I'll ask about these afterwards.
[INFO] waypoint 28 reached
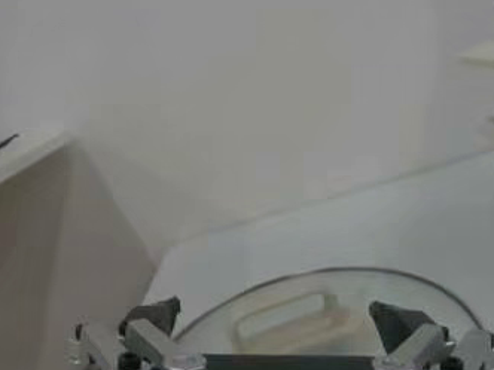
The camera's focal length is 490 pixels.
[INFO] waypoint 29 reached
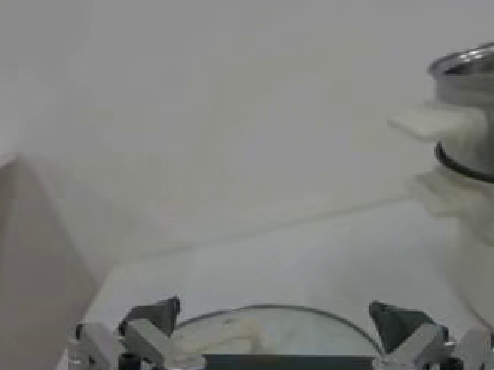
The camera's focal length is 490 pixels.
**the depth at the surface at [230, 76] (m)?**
~0.66 m

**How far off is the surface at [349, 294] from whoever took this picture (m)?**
~0.51 m

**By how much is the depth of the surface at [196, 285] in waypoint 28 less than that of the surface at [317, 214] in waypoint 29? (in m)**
0.14 m

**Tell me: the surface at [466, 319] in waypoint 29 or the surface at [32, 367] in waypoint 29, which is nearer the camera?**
the surface at [466, 319] in waypoint 29

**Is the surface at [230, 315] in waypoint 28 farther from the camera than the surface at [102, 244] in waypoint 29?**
no

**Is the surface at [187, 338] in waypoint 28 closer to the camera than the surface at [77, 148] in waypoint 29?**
yes

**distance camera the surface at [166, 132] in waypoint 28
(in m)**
~0.69 m

